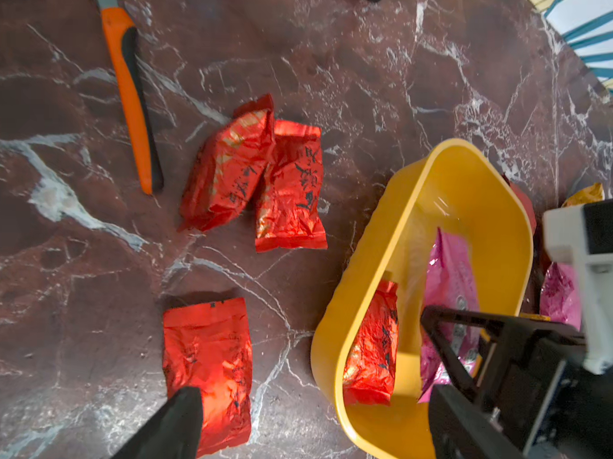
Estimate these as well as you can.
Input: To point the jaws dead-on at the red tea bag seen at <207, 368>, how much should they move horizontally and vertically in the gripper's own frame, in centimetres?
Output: 7.0 to the left, 7.6 down
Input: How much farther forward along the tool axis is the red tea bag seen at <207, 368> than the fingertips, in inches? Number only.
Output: 2.9
